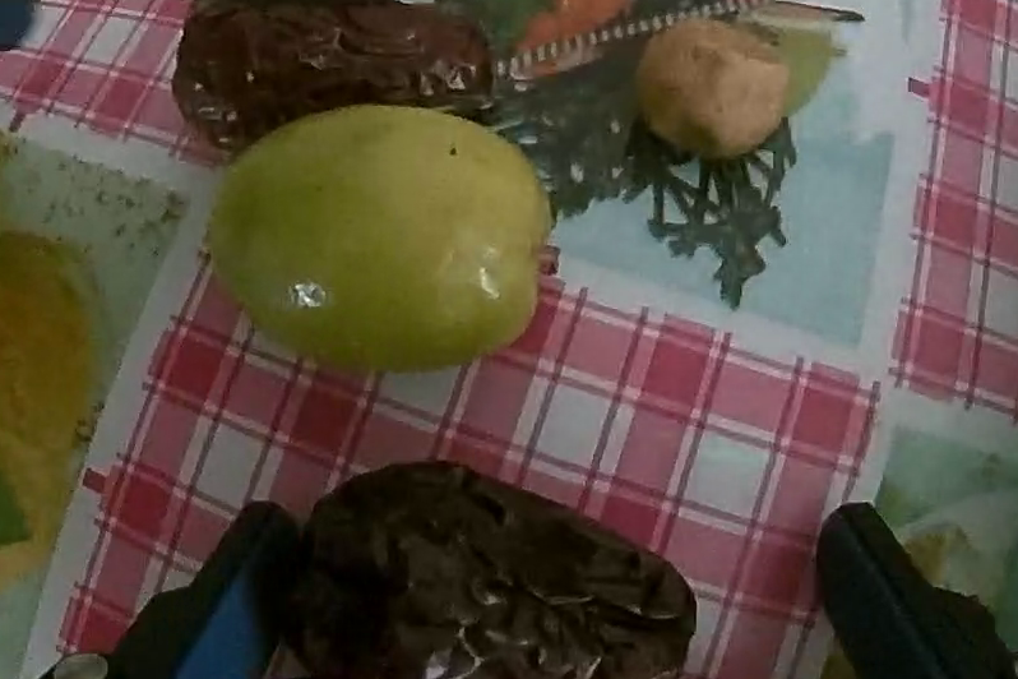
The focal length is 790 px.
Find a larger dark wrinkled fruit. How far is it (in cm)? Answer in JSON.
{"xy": [461, 600], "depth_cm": 9.0}
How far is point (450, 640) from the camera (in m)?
0.088
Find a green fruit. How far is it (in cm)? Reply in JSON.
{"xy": [382, 238], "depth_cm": 9.7}
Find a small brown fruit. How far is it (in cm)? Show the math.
Location: (708, 82)
Edges: (638, 67), (784, 111)
Size in the image = √((784 - 638)² + (111 - 67)²) = 152 px
True size ≈ 2.5 cm
Distance from the camera = focal length × true size / size in the image = 790 × 2.5 / 152 = 13.0 cm
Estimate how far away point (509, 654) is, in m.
0.090
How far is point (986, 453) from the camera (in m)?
0.121
